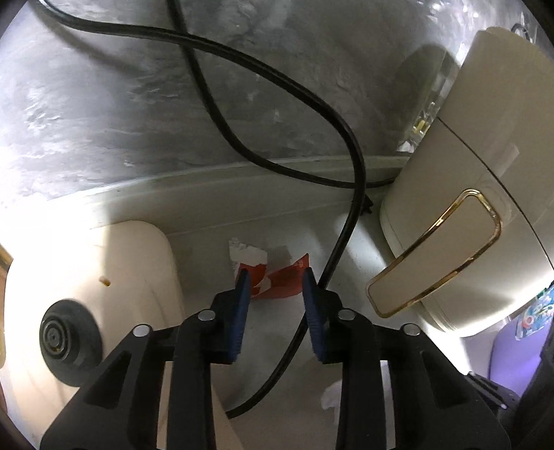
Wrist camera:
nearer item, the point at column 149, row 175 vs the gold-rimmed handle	The gold-rimmed handle.
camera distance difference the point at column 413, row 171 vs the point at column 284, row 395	2.5 in.
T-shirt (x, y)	No T-shirt in this image.
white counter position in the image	column 268, row 333
